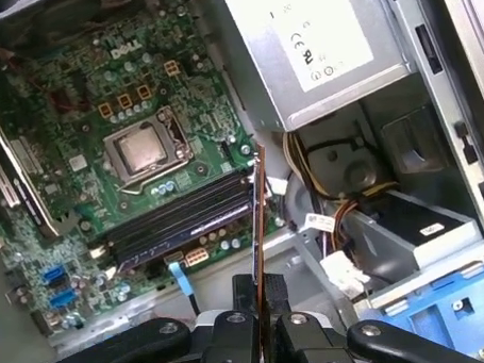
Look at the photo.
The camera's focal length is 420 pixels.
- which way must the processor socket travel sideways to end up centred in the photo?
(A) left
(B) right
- B
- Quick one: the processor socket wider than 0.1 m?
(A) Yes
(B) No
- B
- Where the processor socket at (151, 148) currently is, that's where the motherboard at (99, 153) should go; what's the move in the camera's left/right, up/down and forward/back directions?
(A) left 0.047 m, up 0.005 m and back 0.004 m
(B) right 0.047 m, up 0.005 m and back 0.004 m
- B
